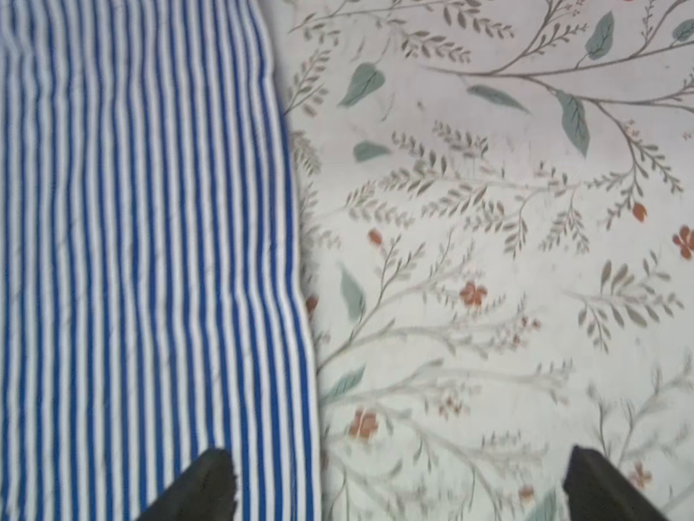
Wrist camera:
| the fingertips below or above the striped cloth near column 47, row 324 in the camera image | below |
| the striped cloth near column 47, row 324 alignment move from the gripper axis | left 20 cm / down 7 cm |
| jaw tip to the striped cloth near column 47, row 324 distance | 25 cm |
